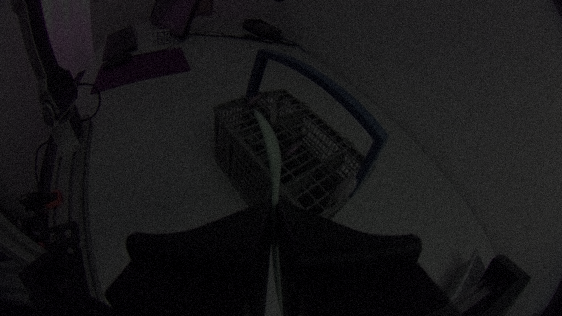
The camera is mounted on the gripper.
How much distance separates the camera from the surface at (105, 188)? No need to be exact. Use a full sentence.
The distance from the camera to the surface at (105, 188) is 27 centimetres.
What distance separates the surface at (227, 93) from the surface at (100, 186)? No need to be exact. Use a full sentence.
The direct distance between the surface at (227, 93) and the surface at (100, 186) works out to 39 centimetres.
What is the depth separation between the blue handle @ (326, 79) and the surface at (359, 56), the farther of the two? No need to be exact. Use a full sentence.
The front-to-back separation from the blue handle @ (326, 79) back to the surface at (359, 56) is 49 centimetres.
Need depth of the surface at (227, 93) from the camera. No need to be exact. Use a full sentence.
In camera coordinates, the surface at (227, 93) has a depth of 53 centimetres.
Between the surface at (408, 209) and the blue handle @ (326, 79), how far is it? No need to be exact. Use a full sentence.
In the real scene, the blue handle @ (326, 79) and the surface at (408, 209) are separated by 37 centimetres, point to point.
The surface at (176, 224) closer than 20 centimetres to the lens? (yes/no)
No.
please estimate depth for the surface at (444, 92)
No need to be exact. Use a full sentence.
The photo places the surface at (444, 92) at a depth of 48 centimetres.
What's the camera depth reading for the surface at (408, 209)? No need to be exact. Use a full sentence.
The surface at (408, 209) lies at roughly 41 centimetres from the camera.
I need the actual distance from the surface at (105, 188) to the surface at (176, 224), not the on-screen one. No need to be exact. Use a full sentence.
The real-world distance between the surface at (105, 188) and the surface at (176, 224) is approximately 16 centimetres.
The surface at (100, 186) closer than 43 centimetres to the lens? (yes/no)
Yes.
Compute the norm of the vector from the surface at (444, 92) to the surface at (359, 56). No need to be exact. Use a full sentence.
In the real scene, the surface at (444, 92) and the surface at (359, 56) are separated by 36 centimetres, point to point.
